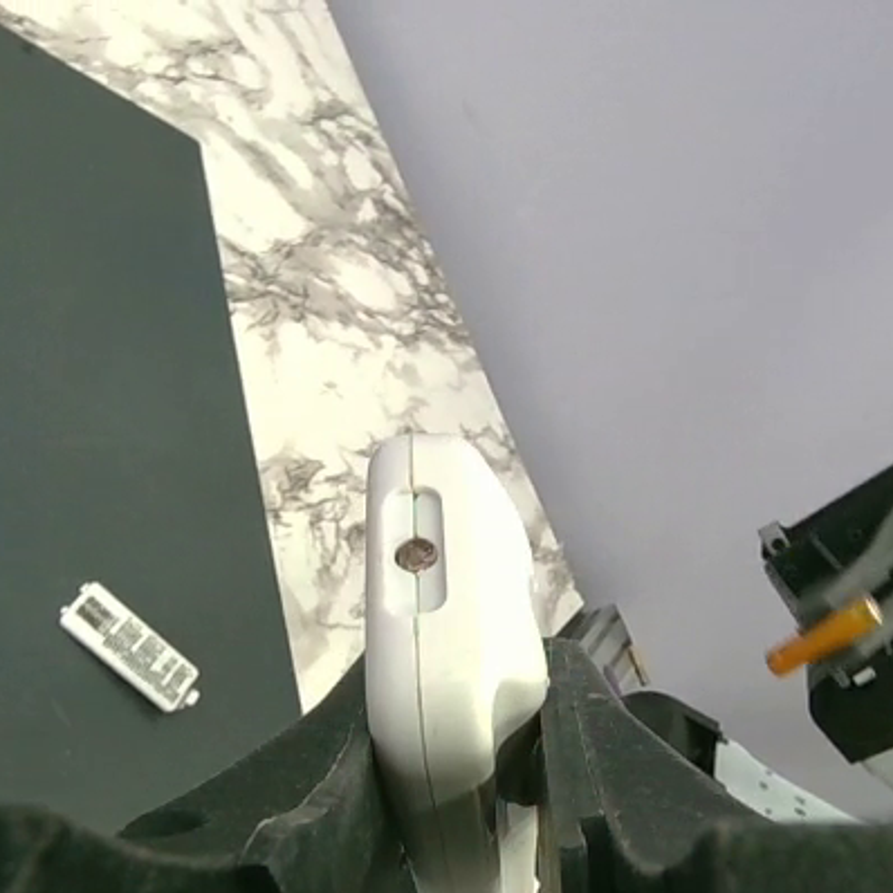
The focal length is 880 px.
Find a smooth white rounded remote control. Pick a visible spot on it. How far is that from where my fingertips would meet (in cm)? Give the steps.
Where the fingertips would meet: at (484, 660), depth: about 14.9 cm
Smooth white rounded remote control: at (454, 633), depth: about 9.9 cm
Ahead = object depth - fingertip depth = 9.9 - 14.9 = -5.0 cm
Right of the fingertips: about -0.1 cm
Down from the fingertips: about -0.9 cm
Total distance = sqrt(ahead^2 + right^2 + down^2) = sqrt((-5.0)^2 + (-0.1)^2 + (-0.9)^2) = 5.1 cm
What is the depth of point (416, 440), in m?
0.115
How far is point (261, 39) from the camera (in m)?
0.671
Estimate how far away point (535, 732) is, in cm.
11.1
